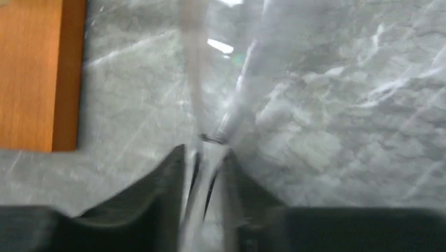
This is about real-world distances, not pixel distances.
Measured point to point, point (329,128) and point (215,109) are 5.7 centimetres apart.
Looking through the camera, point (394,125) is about 13.6 centimetres away.
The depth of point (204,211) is 16.6 centimetres.
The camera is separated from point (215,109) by 16.6 centimetres.
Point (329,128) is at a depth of 14.6 centimetres.
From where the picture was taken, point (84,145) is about 19.6 centimetres away.
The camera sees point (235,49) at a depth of 16.3 centimetres.
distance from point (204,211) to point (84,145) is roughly 8.8 centimetres
